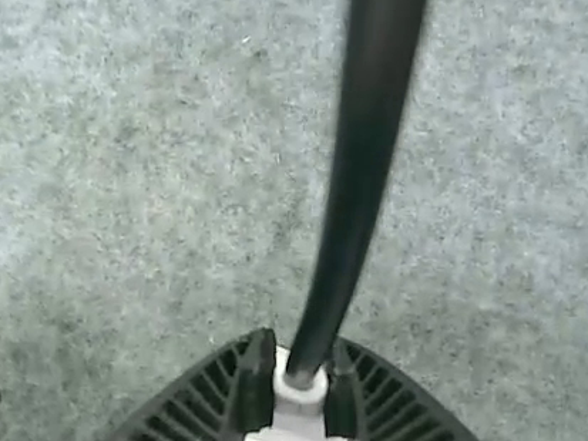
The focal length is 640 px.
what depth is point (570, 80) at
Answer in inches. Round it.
It's about 7 in away.
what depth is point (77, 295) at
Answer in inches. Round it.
It's about 8 in away.
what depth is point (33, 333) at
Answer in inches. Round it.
It's about 8 in away.
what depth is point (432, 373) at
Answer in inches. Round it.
It's about 7 in away.
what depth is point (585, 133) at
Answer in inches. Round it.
It's about 7 in away.
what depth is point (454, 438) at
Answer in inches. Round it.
It's about 4 in away.
